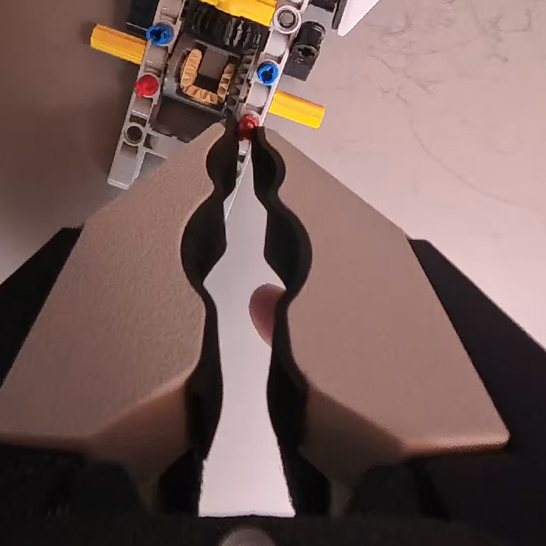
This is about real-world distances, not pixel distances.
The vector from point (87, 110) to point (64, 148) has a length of 15 mm.
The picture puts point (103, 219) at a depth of 97 mm.
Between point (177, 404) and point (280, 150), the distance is 64 mm.
